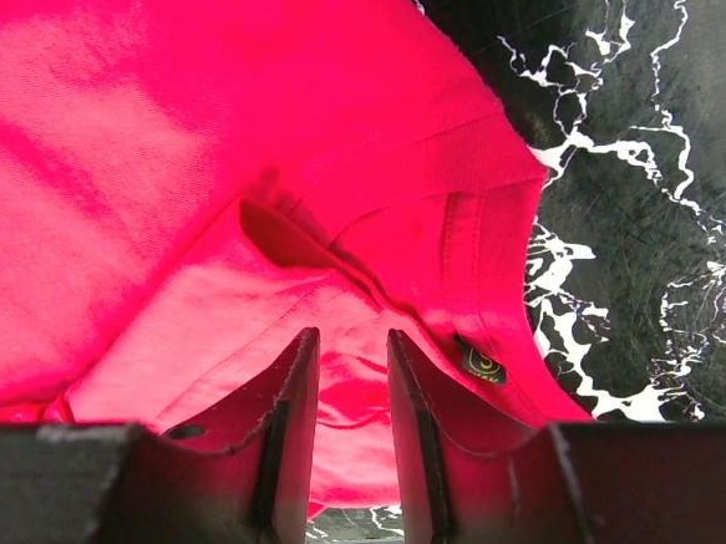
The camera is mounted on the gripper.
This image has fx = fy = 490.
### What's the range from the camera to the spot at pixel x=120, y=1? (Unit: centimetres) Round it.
roughly 12 cm

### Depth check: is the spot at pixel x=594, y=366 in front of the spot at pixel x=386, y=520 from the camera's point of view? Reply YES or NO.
YES

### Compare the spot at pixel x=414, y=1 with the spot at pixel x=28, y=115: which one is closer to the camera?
the spot at pixel x=414, y=1

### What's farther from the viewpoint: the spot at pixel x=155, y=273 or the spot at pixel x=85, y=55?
the spot at pixel x=155, y=273

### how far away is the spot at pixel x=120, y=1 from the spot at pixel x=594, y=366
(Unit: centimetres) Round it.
roughly 18 cm

